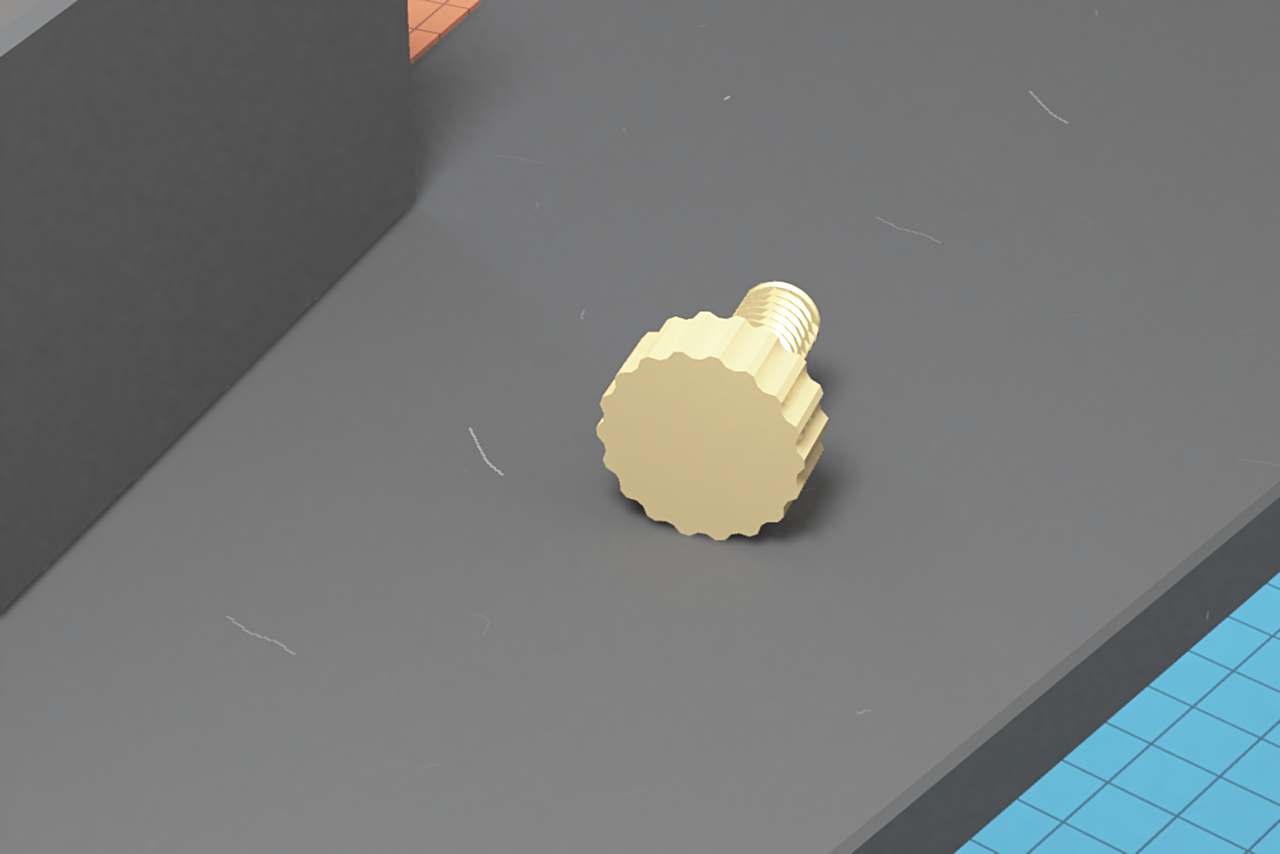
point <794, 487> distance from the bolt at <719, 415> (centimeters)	2.3
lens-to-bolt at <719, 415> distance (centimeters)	65.6
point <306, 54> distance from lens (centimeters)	72.7
